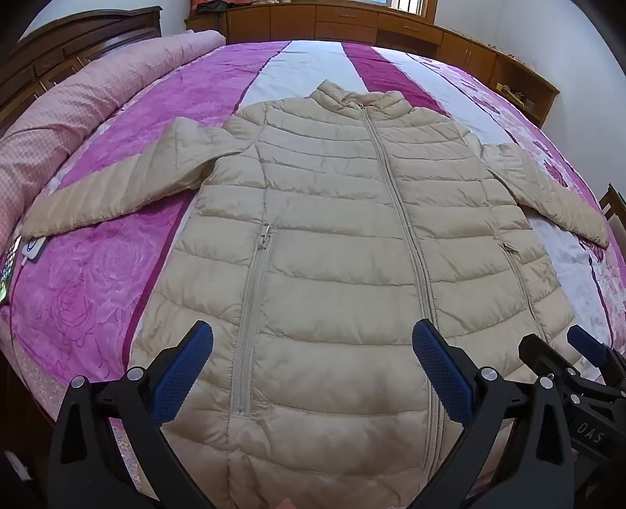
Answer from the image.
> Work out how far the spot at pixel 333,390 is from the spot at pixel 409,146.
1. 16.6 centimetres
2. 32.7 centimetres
2
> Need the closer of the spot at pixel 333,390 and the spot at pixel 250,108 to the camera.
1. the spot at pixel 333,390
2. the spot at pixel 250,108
1
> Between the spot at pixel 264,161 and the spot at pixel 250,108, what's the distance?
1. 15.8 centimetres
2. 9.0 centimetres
1
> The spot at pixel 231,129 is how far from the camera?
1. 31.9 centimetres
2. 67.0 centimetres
1
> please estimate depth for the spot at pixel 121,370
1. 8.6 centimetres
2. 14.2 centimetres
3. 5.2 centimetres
2
